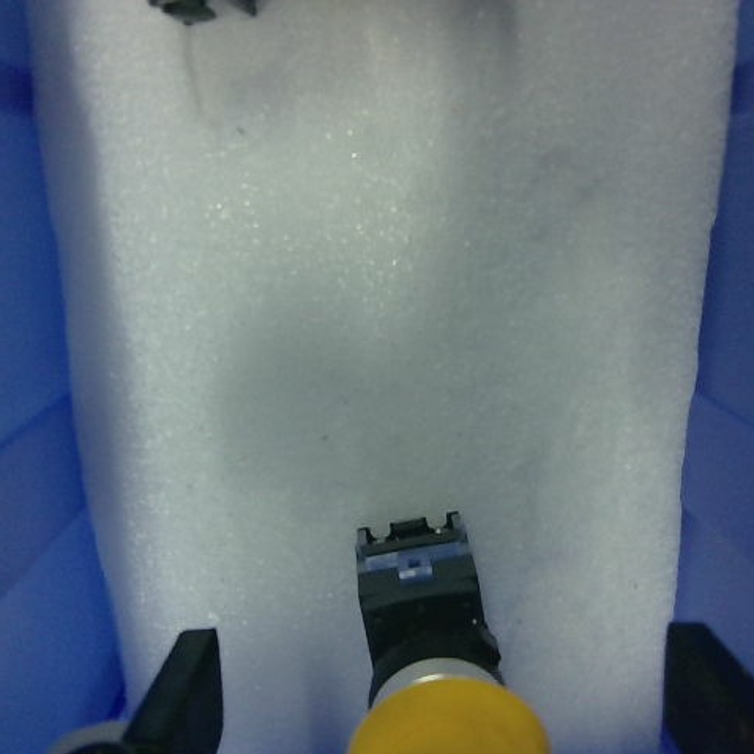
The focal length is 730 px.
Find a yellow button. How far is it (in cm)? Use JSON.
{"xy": [450, 716], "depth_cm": 13.5}
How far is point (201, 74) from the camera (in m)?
0.183
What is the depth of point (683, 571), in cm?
21.3
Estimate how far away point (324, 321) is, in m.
0.201
